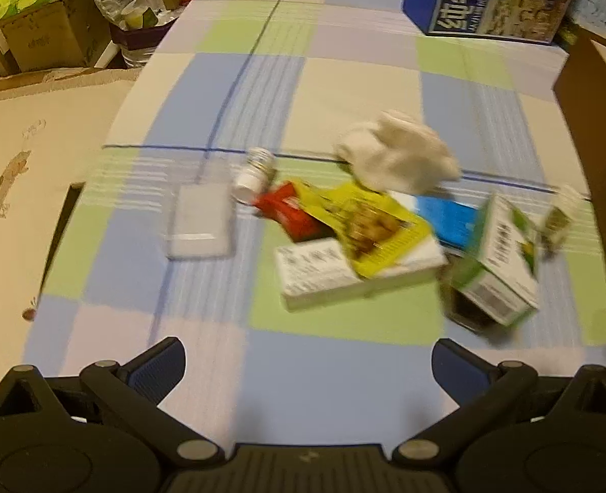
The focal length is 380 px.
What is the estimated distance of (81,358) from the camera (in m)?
0.255

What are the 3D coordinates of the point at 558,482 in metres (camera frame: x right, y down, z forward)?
(0.042, 0.039, 0.042)

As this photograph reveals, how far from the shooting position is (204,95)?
402mm

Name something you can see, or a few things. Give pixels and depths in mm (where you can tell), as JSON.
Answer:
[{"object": "yellow snack pouch", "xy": [368, 227], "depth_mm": 284}, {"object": "crumpled white tissue", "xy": [399, 153], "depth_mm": 306}, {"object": "green-and-white medicine box", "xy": [496, 263], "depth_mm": 227}, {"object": "small white bottle", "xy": [254, 175], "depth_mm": 319}, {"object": "flat white box", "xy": [344, 272], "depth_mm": 269}, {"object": "clear plastic case", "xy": [198, 222]}]

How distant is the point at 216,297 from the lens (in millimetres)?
287

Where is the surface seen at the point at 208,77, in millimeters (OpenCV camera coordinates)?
(-115, -204, 417)

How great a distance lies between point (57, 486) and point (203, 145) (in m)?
0.356

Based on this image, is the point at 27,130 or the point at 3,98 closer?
the point at 27,130

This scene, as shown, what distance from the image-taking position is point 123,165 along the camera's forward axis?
0.352m

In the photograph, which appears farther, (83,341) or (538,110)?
(538,110)

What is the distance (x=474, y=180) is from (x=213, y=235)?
25.8cm

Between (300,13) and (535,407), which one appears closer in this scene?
(535,407)

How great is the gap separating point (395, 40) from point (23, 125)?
37.52 inches

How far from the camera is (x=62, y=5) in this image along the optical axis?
0.722 meters

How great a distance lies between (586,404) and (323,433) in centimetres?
20.0

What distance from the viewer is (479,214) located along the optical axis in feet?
0.977

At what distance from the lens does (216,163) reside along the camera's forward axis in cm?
35.4

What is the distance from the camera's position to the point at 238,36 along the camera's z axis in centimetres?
46.4
